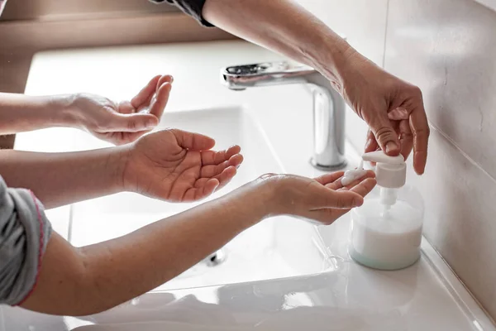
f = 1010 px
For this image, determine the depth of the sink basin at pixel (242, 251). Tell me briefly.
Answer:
Around 145 cm.
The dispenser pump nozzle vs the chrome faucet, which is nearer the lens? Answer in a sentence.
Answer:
The dispenser pump nozzle sits closer.
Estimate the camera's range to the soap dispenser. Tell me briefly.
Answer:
Roughly 118 cm from the viewpoint.
